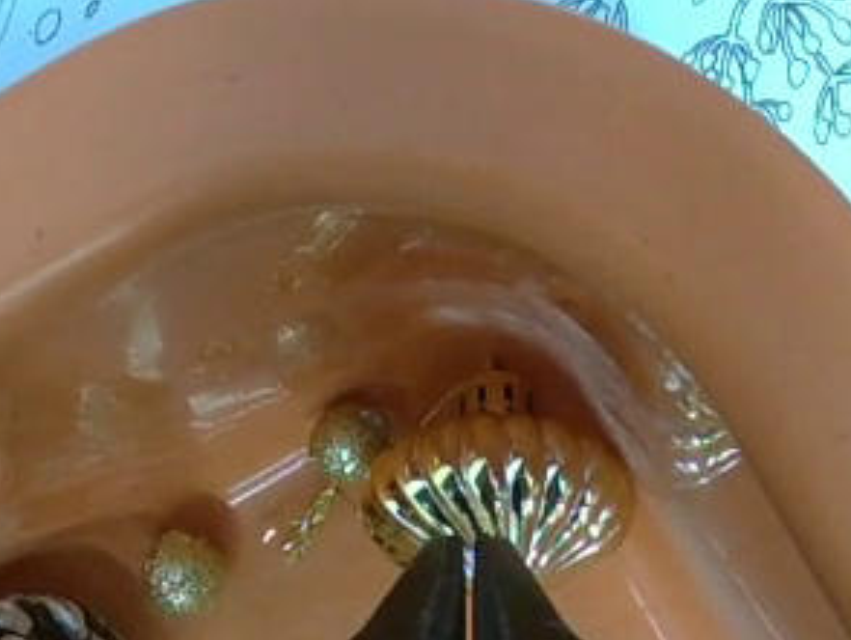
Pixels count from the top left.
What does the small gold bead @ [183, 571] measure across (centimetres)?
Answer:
1.3 cm
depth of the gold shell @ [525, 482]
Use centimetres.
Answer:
14.9 cm
